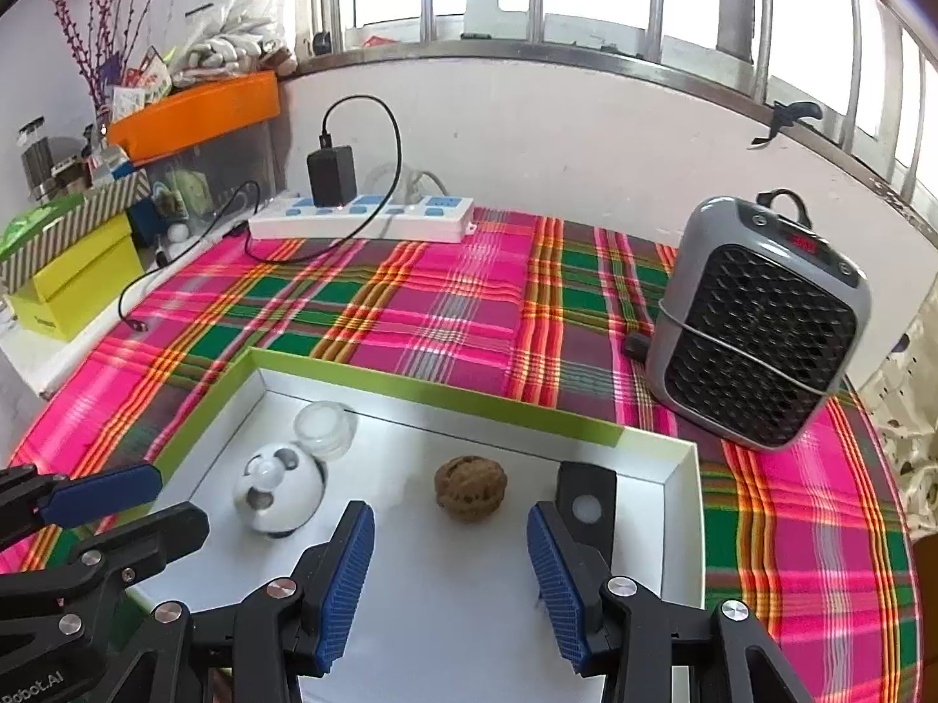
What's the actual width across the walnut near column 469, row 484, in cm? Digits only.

3.0

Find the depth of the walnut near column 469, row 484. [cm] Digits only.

15.7

